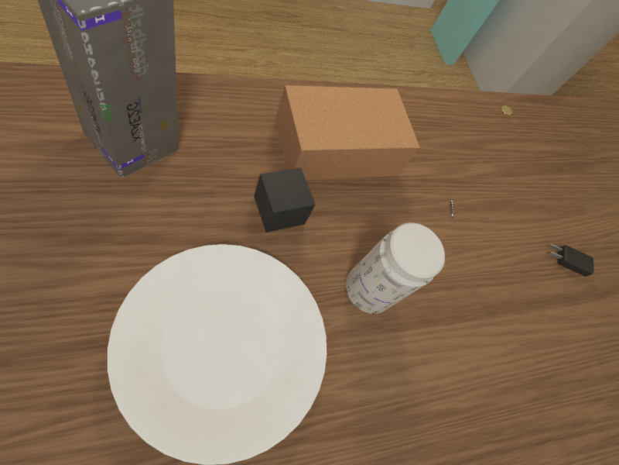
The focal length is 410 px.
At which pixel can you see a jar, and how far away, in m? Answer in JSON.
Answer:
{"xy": [395, 268], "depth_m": 0.375}

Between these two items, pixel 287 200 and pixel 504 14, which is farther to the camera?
pixel 504 14

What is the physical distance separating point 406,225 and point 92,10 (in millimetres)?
306

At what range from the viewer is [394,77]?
186.8cm

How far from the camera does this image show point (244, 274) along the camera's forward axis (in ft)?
1.455

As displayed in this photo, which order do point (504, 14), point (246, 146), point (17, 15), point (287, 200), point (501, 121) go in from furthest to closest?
point (504, 14)
point (17, 15)
point (501, 121)
point (246, 146)
point (287, 200)

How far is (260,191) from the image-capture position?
471 mm

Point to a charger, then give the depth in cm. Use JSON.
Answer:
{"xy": [573, 260], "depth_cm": 57.2}

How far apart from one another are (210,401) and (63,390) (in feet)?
0.425

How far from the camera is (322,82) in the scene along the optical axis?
619mm

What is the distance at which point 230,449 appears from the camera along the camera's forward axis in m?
0.361

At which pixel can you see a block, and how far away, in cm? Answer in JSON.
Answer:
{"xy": [283, 199], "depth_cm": 45.1}

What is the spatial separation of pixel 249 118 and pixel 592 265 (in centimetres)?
52.4

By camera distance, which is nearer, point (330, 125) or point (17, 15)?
point (330, 125)

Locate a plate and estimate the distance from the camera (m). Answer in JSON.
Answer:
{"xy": [217, 354], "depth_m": 0.407}

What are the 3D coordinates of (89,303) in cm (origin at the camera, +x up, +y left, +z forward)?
(-7.0, 21.7, 40.1)

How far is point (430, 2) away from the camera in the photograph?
2149 millimetres

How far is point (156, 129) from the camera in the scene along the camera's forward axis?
1.452ft

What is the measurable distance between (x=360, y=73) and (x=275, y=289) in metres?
1.603

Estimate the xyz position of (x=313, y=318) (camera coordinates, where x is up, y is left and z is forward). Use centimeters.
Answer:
(-9.2, -0.5, 43.2)

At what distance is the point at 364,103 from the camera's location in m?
0.527
